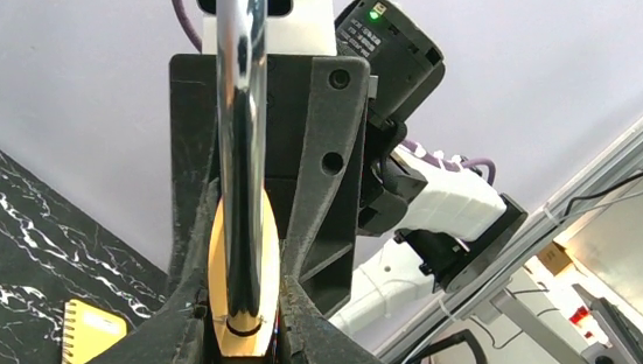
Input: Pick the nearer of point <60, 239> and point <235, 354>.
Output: Point <235, 354>.
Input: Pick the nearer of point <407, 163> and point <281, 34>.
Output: Point <281, 34>.
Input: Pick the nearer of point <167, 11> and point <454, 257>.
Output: Point <454, 257>.
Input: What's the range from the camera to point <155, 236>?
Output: 78.8 centimetres.
